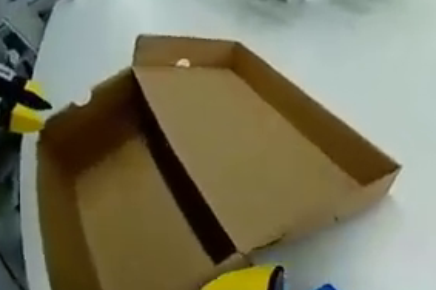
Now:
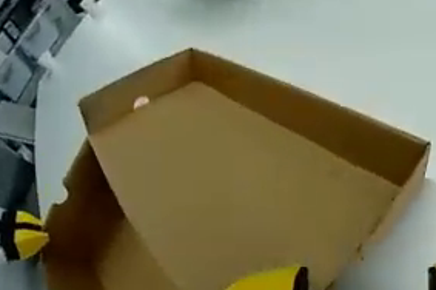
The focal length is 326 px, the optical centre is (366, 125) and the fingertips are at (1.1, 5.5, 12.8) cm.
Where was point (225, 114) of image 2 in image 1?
[250, 101]
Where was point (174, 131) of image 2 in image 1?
[208, 96]
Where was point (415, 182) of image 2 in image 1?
[378, 190]
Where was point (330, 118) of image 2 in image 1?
[330, 127]
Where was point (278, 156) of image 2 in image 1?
[285, 142]
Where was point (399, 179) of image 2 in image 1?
[364, 182]
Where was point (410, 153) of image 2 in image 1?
[383, 168]
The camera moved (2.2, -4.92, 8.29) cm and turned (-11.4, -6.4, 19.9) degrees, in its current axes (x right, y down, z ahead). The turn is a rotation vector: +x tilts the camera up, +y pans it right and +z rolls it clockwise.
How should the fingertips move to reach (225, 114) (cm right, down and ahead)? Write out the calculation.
In image 1: (250, 101)
Lens distortion: significant, but it mostly cancels in the depth
Corrected for the turn = (250, 101) rotated by (11.4, 6.4, -19.9) degrees = (275, 72)
Parallax in x = 275 - 225 = 50 px
Pixels from centre = 275 - 366 = -91 px
Depth = (focal length * move right - pixels from centre * move ahead) / parallax = (326 * 2.2 - (-91) * 8.29) / 50 = (717.2 - (-754.39)) / 50 = 1471.59 / 50 = 29.4 cm
Right of the camera ≈ -13.6 cm
Down from the camera ≈ -1.0 cm
From the fingertips = (right, down, depth) - fingertips = (-13.6, -1.0, 29.4) - (1.1, 5.5, 12.8) = (-14.7, -6.5, 16.6) cm
Is that point where the fingertips would close? no
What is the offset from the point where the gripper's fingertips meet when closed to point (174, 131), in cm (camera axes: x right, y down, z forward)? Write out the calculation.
In image 1: (208, 96)
Lens distortion: too large to triangulate
Depth by eye ≈ 26.0 cm
Right of the camera ≈ -17.5 cm
Down from the camera ≈ 0.6 cm
From the fingertips = (right, down, depth) - fingertips = (-17.5, 0.6, 26.0) - (1.1, 5.5, 12.8) = (-18.6, -4.9, 13.2) cm
Is that point where the fingertips would close? no
